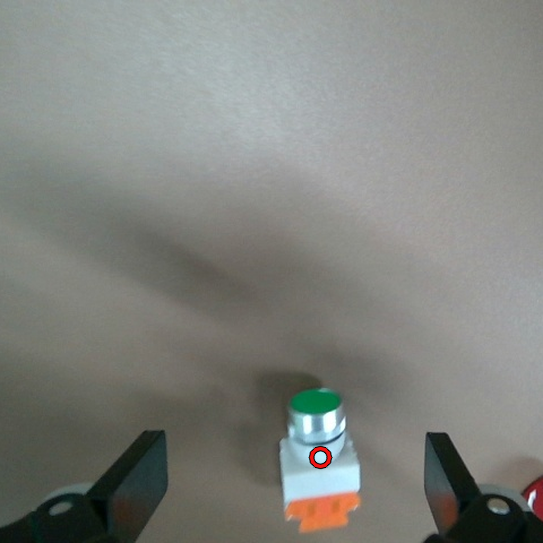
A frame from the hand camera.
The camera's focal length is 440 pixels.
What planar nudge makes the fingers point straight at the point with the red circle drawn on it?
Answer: 8 mm to the right, 27 mm down
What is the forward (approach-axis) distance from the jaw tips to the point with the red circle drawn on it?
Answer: 41 mm
